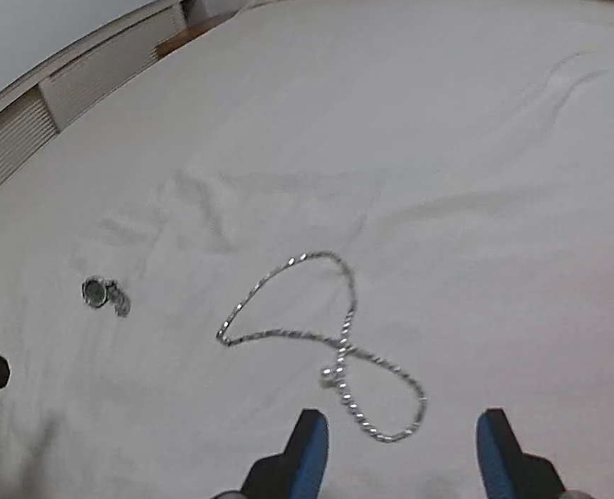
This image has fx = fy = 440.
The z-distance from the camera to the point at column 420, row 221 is 0.282 m.
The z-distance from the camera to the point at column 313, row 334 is 0.234 m.
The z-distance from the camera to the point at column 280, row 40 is 0.774 m.
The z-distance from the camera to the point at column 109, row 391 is 0.246 m.
